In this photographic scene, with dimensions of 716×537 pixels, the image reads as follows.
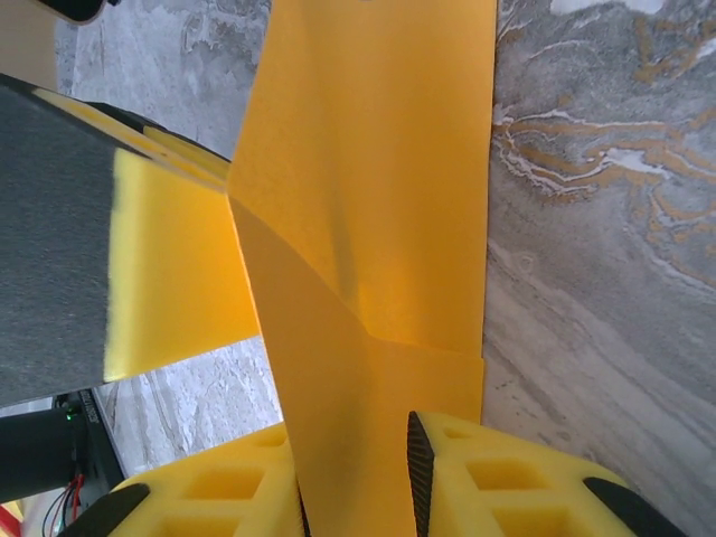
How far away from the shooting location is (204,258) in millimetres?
72

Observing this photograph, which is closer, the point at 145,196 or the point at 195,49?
the point at 145,196

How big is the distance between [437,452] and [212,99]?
0.20 meters

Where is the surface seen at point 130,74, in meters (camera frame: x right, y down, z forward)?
(-0.163, -0.139, 0.309)

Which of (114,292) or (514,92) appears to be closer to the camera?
(114,292)

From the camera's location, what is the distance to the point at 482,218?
0.10 m

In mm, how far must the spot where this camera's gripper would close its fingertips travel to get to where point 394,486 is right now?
14

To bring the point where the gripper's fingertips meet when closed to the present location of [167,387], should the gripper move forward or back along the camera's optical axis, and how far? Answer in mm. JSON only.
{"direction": "forward", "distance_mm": 151}

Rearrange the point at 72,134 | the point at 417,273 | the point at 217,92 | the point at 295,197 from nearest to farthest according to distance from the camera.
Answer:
1. the point at 72,134
2. the point at 295,197
3. the point at 417,273
4. the point at 217,92

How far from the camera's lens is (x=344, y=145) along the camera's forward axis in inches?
4.21

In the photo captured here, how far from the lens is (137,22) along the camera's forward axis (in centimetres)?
30.0

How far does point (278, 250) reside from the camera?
7.8 centimetres

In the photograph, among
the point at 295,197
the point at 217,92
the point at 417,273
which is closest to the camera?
the point at 295,197

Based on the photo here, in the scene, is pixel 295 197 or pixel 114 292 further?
pixel 295 197

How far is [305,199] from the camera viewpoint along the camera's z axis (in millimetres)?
90

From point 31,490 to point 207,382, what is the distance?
23.5 cm

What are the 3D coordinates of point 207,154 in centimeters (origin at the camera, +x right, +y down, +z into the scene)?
(-4.1, -3.0, 11.6)

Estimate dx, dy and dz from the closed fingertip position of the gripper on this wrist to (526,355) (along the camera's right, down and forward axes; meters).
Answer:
(0.035, -0.017, 0.000)

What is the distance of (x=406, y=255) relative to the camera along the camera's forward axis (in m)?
0.11

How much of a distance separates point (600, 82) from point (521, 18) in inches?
0.99

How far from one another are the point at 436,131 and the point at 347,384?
63 mm

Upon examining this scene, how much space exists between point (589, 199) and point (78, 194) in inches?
3.53

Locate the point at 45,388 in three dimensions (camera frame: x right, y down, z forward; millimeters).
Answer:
(-51, 19, 70)

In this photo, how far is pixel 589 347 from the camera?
0.277ft

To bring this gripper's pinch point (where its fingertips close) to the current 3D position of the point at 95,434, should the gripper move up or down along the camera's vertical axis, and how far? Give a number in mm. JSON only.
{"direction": "down", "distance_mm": 92}

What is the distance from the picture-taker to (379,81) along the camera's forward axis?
0.363 ft

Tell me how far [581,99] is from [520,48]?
20 millimetres
